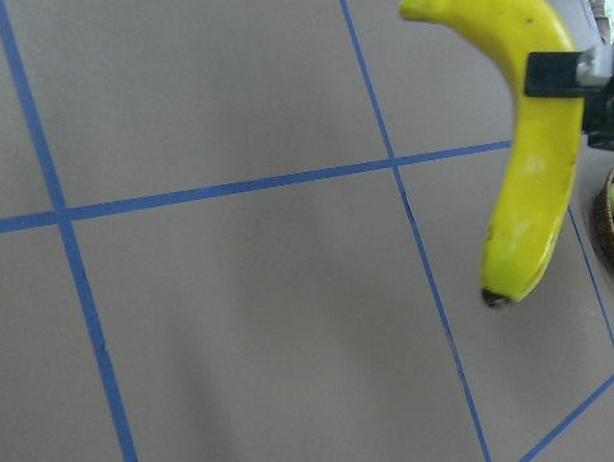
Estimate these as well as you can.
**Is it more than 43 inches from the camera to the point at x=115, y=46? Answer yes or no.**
No

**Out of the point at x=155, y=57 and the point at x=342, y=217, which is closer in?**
I'd say the point at x=155, y=57.

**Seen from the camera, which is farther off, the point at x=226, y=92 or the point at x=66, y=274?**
The point at x=226, y=92 is the more distant one.

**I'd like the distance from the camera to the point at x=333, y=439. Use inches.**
Its depth is about 21.2 inches.

